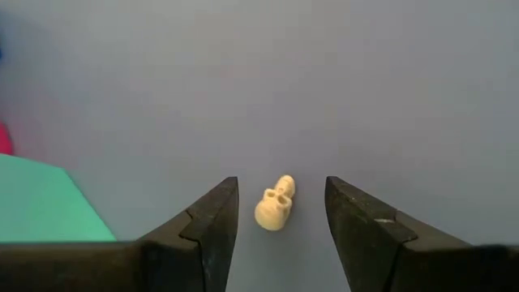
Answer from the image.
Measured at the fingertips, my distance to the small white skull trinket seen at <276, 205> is 0.011 m.
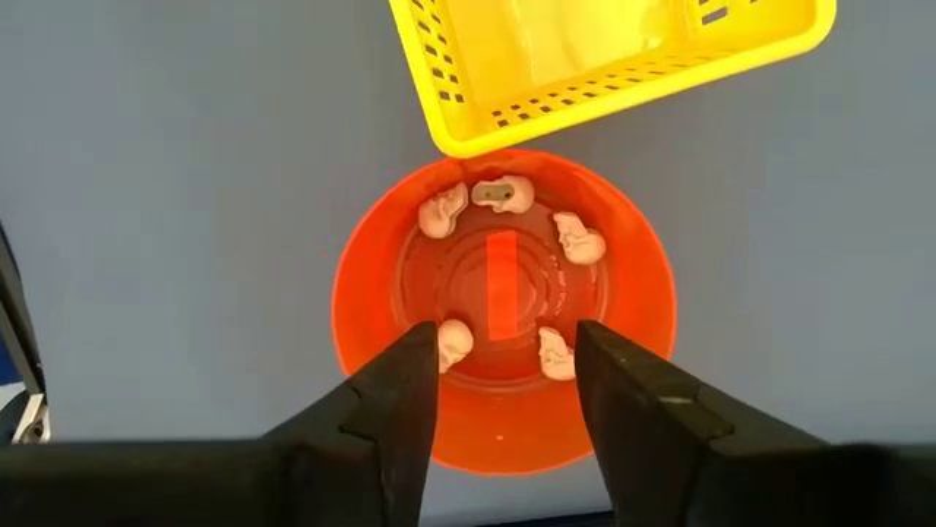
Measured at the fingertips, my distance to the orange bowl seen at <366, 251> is 0.079 m.
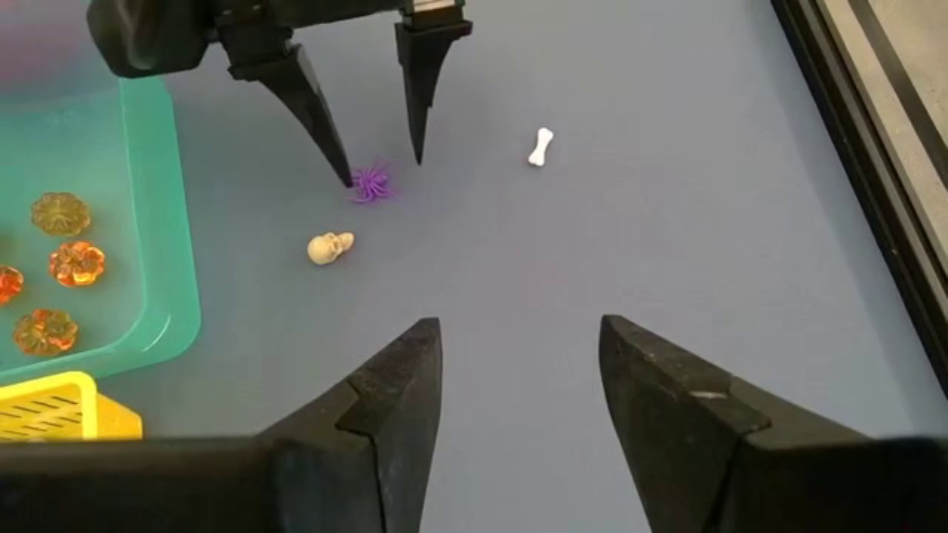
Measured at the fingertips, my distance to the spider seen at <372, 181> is 0.196 m.
